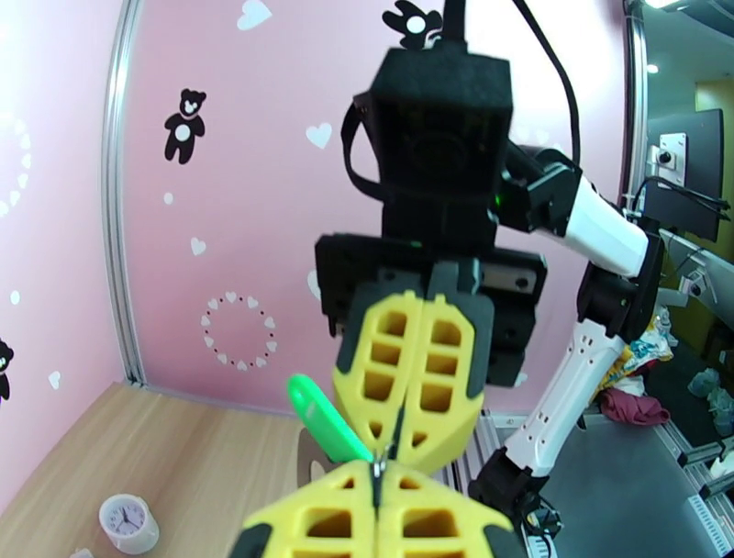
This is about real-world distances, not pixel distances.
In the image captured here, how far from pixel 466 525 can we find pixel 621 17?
0.861 meters

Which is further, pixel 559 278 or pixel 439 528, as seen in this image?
pixel 559 278

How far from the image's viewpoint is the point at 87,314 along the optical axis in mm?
618

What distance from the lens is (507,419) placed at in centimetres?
72.9

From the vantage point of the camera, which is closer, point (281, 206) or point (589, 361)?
point (589, 361)

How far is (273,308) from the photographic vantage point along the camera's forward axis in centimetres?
72.5

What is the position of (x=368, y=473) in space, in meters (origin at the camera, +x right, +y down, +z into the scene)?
(-0.002, 0.043, 0.081)

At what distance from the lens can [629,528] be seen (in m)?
0.410

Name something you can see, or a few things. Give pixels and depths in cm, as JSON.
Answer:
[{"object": "small white clock", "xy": [127, 523], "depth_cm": 35.4}]

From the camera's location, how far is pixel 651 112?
1.815ft

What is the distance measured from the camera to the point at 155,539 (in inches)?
14.31

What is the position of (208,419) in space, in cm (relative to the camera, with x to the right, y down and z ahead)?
(-32.1, 25.4, 65.3)

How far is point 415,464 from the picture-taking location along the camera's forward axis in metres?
0.108

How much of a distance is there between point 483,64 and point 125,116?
81.8 centimetres

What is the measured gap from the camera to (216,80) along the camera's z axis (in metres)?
0.589

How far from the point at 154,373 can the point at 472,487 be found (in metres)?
0.743

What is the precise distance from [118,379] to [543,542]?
0.920m

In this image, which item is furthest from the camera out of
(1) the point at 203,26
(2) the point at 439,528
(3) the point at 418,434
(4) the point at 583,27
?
(1) the point at 203,26
